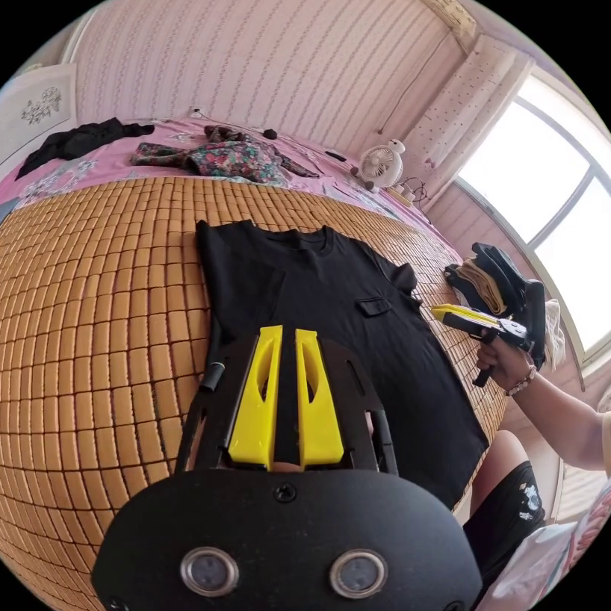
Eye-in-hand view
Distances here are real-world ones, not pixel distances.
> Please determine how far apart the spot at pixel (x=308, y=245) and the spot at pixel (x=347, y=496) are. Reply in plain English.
Estimated: 41.8cm.
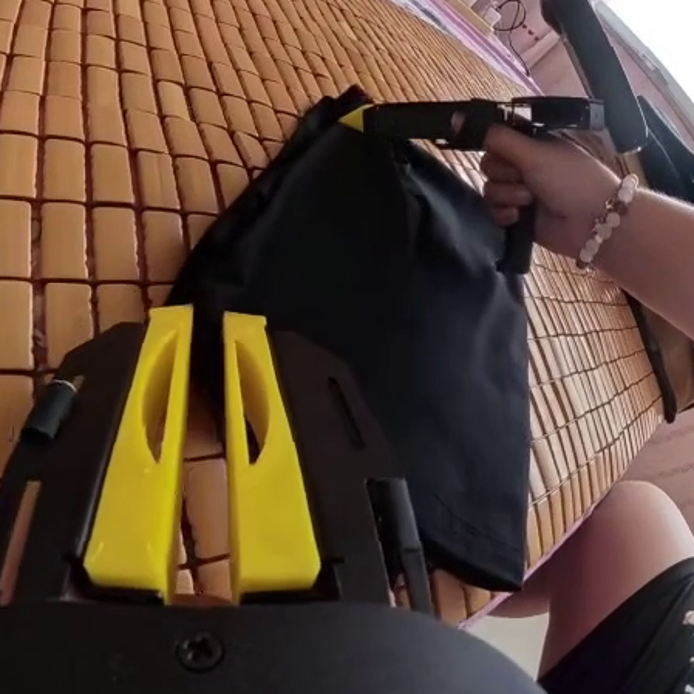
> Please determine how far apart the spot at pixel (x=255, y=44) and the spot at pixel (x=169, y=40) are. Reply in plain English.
Estimated: 9.9cm.
